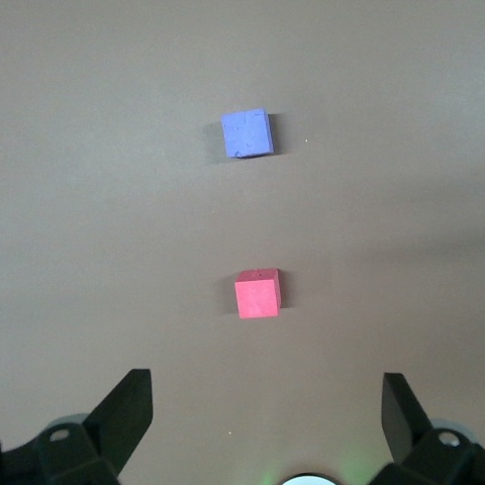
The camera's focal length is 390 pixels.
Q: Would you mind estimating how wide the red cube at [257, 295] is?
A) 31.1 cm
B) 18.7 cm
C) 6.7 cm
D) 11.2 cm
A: C)
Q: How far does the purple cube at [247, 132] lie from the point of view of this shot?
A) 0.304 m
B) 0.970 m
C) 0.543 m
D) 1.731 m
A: C)
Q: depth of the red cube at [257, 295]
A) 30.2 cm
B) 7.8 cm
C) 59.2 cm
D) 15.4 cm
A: C)
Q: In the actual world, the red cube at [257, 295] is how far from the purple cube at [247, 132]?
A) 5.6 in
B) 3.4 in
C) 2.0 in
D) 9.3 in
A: D)
